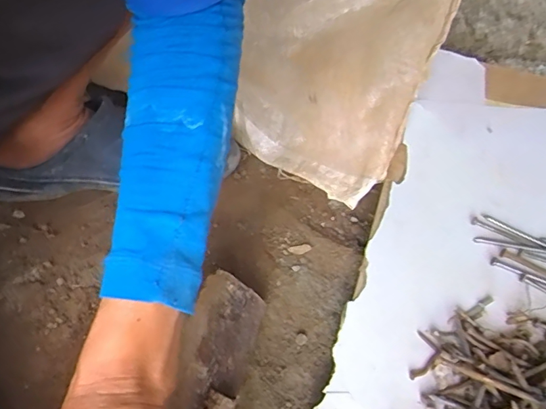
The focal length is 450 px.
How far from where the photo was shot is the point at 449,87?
573 mm

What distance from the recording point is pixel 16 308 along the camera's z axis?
0.354 m

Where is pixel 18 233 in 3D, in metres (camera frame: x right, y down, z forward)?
(-0.239, 0.027, 0.410)

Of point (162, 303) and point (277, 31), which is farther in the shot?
point (277, 31)

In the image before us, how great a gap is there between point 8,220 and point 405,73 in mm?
423

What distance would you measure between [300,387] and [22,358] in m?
0.208

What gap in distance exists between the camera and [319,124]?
0.514 m

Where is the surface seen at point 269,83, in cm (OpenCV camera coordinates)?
(-0.4, -14.6, 54.2)

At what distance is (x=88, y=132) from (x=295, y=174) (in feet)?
0.714

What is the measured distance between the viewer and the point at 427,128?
53.4 cm

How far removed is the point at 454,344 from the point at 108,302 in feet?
0.839

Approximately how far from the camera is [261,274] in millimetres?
398

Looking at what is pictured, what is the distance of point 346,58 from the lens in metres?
0.515

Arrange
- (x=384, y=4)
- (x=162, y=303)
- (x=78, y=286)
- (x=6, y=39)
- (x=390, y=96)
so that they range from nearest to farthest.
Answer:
(x=162, y=303)
(x=6, y=39)
(x=78, y=286)
(x=390, y=96)
(x=384, y=4)

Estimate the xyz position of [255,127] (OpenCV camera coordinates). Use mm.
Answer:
(-20, -90, 521)

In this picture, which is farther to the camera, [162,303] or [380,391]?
[380,391]

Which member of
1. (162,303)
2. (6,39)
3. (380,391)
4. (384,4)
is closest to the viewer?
(162,303)

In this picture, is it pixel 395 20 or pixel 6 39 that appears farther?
pixel 395 20

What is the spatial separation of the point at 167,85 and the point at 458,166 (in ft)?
1.137

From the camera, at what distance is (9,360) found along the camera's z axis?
32.8 centimetres

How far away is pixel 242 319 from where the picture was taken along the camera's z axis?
1.091 ft

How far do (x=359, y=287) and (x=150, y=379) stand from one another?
0.650ft

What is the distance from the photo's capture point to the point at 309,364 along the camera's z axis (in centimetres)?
34.9
